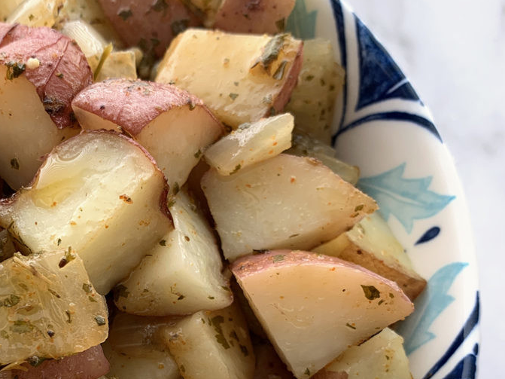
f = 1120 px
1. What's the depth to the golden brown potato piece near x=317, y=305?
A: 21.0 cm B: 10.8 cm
A
